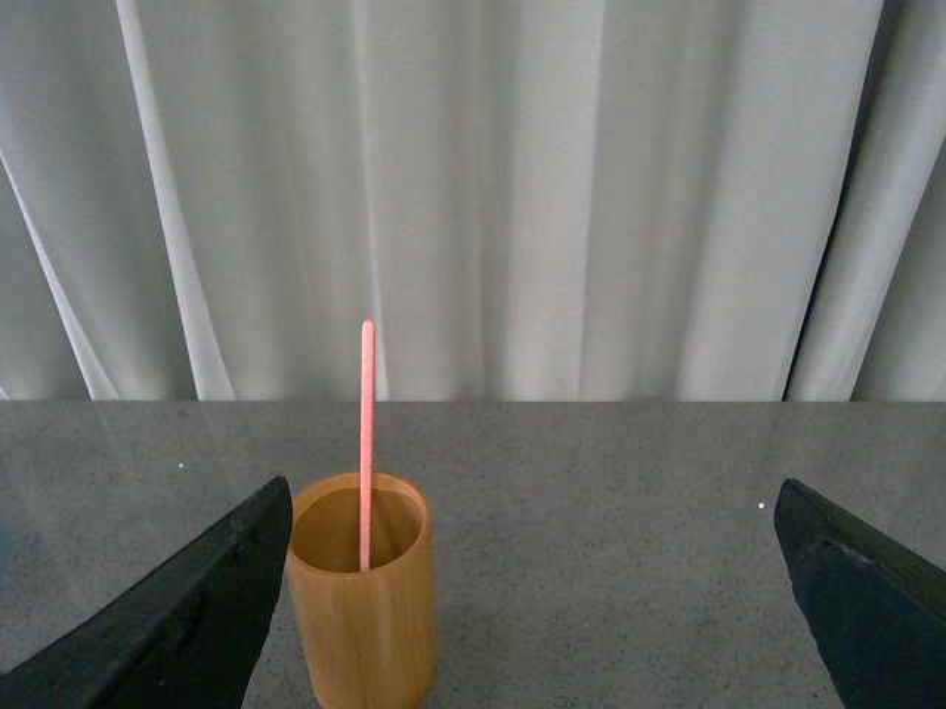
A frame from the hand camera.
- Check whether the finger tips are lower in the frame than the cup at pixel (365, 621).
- No.
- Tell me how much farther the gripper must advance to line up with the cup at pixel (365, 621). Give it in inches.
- 4.7 inches.
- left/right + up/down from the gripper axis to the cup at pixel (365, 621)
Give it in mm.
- 63 millimeters to the left; 198 millimeters down.
